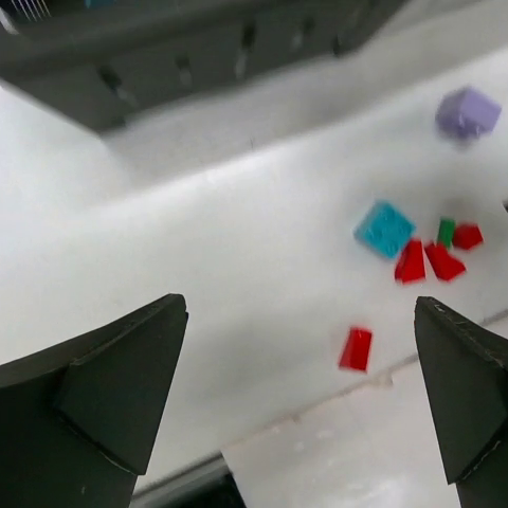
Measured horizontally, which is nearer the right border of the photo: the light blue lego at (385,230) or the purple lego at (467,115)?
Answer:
the purple lego
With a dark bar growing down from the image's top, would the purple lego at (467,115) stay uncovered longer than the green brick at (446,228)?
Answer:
no
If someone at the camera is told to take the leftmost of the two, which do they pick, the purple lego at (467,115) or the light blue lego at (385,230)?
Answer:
the light blue lego
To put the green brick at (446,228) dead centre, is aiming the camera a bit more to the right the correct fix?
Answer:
yes
